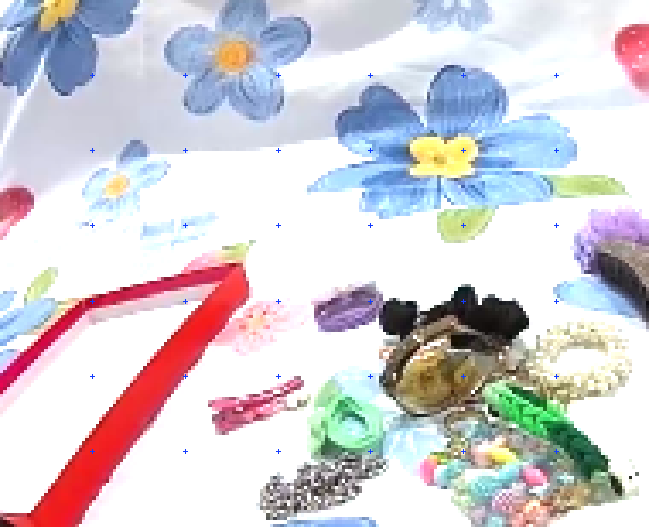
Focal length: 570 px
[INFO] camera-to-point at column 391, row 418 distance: 29.7 centimeters
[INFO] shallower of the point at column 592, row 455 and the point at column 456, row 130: The point at column 592, row 455
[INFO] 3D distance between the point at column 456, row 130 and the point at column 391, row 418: 43.3 centimeters
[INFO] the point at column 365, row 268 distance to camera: 45.1 centimeters
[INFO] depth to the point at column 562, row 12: 59.5 centimeters
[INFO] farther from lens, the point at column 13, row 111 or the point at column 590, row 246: The point at column 13, row 111
